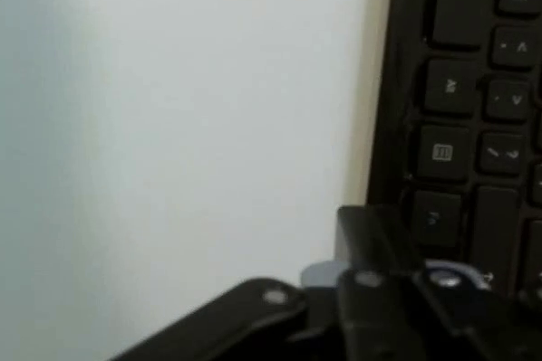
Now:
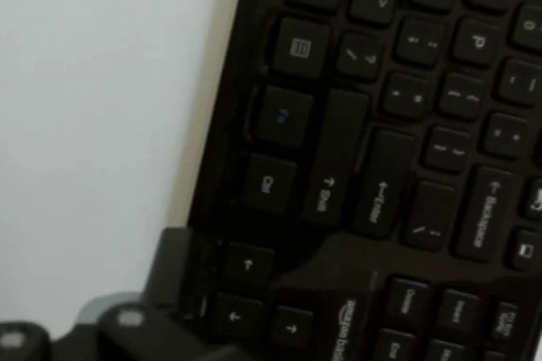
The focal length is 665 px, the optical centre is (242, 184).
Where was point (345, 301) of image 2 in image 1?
out of view
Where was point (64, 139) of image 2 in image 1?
[228, 261]
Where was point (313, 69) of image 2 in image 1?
[457, 170]
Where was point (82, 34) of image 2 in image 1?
[235, 164]
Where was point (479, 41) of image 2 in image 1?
out of view
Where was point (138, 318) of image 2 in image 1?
on the gripper
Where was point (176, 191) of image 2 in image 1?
hidden
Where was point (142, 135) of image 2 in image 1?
[299, 249]
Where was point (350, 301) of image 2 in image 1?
out of view
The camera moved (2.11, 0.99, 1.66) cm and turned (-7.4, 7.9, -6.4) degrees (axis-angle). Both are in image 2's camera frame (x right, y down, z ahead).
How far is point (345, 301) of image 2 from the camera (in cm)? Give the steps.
In image 1: out of view, so can't triangulate
Depth ≈ 23.8 cm
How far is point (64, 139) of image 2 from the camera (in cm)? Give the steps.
In image 1: (228, 261)
Lens distortion: small
Without the rotation = (228, 261) rotated by (7.4, -7.9, 6.4) degrees = (132, 168)
Disparity in x = 132 − 64 = 68 px
Pixels from centre = 132 − 242 = -110 px
Depth = (focal length × move right − pixels from centre × move ahead) / disparity = (665 × 2.11 − (-110) × 1.66) / 68 = (1403.15 − (-182.6)) / 68 = 1585.75 / 68 = 23.3 cm
